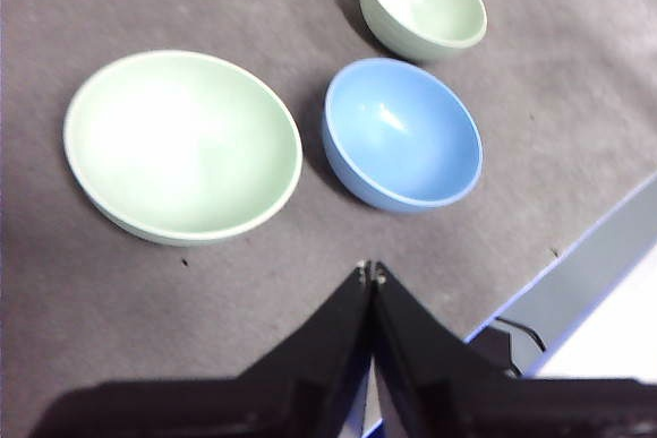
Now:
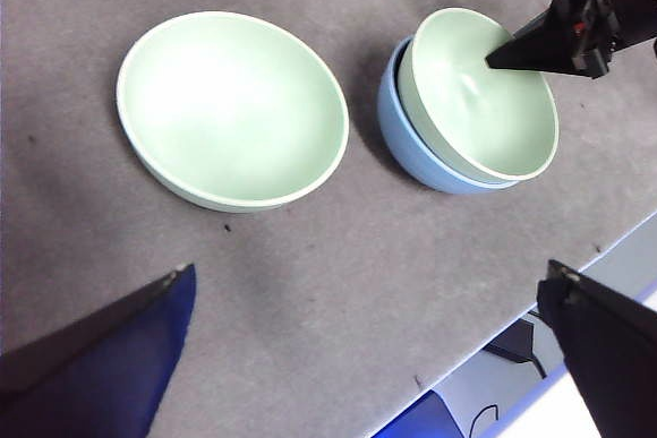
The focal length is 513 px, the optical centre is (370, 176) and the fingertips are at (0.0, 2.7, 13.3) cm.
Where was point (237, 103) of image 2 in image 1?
[190, 138]
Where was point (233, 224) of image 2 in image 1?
[191, 258]
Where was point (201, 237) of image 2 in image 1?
[157, 273]
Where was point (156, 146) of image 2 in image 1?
[108, 187]
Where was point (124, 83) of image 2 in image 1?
[72, 126]
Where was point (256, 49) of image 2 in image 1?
[207, 84]
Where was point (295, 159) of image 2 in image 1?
[251, 187]
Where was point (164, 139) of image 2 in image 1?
[117, 179]
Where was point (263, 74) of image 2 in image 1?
[215, 108]
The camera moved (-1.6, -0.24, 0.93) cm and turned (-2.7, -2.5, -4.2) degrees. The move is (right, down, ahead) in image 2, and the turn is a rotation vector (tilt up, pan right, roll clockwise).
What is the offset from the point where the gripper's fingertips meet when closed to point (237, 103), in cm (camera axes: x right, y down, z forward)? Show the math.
Same point in image 1: (190, 138)
Lens distortion: small
Corrected for the turn = (190, 138) rotated by (2.7, 2.5, 4.2) degrees = (218, 102)
Parallax in x = 218 - 237 = -19 px
Pixels from centre = 218 - 370 = -152 px
Depth = (focal length · move right - pixels from centre · move ahead) / parallax = (513 · (-1.6) - (-152) · 0.93) / (-19) = (-820.8 - (-141.36)) / (-19) = -679.44 / (-19) = 35.8 cm
Right of the camera = (x - centre x) · depth / focal length = (237 - 370) · 35.8 / 513 = -9.3 cm
Down from the camera = (y - centre y) · depth / focal length = (103 - 176) · 35.8 / 513 = -5.1 cm
Offset = (right, down, depth) - fingertips = (-9.3, -5.1, 35.8) - (0.0, 2.7, 13.3) = (-9.3, -7.8, 22.5) cm
If I closed now, would that point be between the fingertips? no
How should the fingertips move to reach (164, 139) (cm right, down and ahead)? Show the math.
Same point in image 1: (117, 179)
Lens distortion: small
Corrected for the turn = (117, 179) rotated by (2.7, 2.5, 4.2) degrees = (145, 138)
Parallax in x = 145 - 164 = -19 px
Pixels from centre = 145 - 370 = -225 px
Depth = (focal length · move right - pixels from centre · move ahead) / parallax = (513 · (-1.6) - (-225) · 0.93) / (-19) = (-820.8 - (-209.25)) / (-19) = -611.55 / (-19) = 32.2 cm
Right of the camera = (x - centre x) · depth / focal length = (164 - 370) · 32.2 / 513 = -12.9 cm
Down from the camera = (y - centre y) · depth / focal length = (139 - 176) · 32.2 / 513 = -2.3 cm
Offset = (right, down, depth) - fingertips = (-12.9, -2.3, 32.2) - (0.0, 2.7, 13.3) = (-12.9, -5.0, 18.9) cm
If I closed now, would that point be between the fingertips? no
